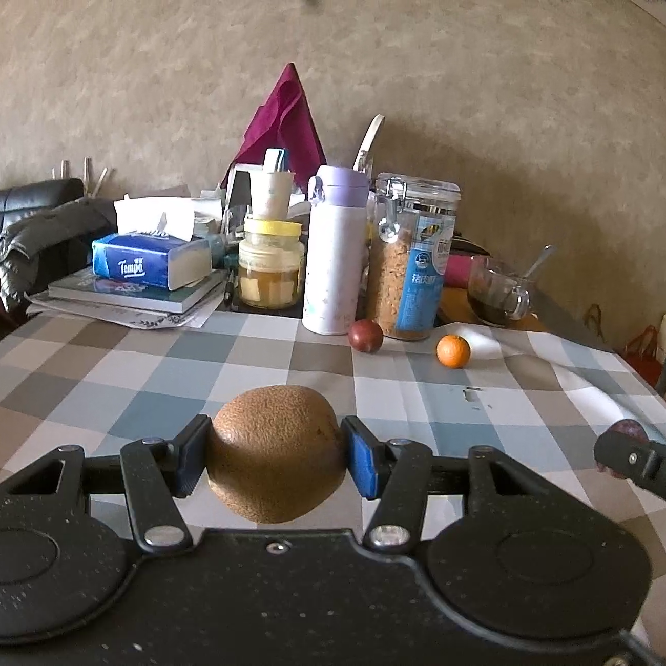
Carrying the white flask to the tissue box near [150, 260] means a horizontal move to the left in the frame.
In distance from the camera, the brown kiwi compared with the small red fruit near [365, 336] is closer.
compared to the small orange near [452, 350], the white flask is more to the left in this shot.
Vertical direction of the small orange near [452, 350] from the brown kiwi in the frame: up
